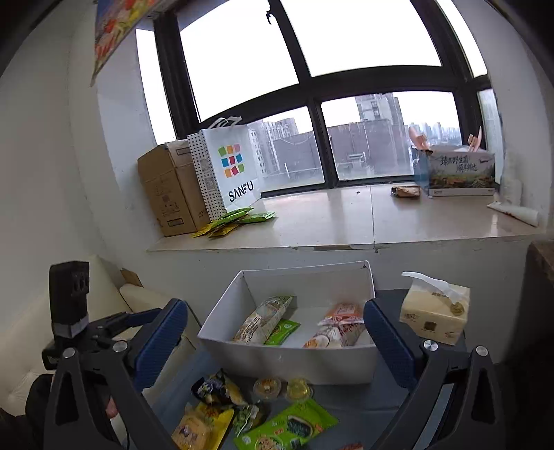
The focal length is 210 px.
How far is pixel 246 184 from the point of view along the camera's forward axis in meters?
1.000

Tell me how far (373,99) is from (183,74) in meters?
1.085

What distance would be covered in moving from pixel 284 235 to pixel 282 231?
3.5 centimetres

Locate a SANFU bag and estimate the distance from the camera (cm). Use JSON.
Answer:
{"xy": [232, 166], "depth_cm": 90.2}

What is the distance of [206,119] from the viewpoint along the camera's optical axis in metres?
1.049

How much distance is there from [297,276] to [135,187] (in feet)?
2.690

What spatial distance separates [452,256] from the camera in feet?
1.146

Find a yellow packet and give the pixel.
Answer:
(200, 425)

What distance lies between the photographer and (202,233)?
78.7cm

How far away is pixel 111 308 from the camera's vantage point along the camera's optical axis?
38.17 inches

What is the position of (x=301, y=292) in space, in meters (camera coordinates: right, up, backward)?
(0.064, -0.118, -0.466)

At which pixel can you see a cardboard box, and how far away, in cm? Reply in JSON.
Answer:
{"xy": [170, 190], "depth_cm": 79.1}

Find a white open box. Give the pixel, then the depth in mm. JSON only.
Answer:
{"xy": [287, 360], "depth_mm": 278}

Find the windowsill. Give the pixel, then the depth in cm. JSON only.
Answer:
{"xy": [346, 221], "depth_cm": 56.9}

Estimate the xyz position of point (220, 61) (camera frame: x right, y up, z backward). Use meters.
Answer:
(-0.294, 0.986, -0.843)

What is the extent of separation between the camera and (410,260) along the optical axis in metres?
0.403

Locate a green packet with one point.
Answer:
(287,429)

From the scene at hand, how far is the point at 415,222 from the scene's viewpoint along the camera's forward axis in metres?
0.452

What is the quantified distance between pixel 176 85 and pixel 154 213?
815mm

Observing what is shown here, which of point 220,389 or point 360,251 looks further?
point 360,251

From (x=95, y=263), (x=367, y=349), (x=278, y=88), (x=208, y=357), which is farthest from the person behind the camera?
(x=95, y=263)

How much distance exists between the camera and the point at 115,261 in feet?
3.634
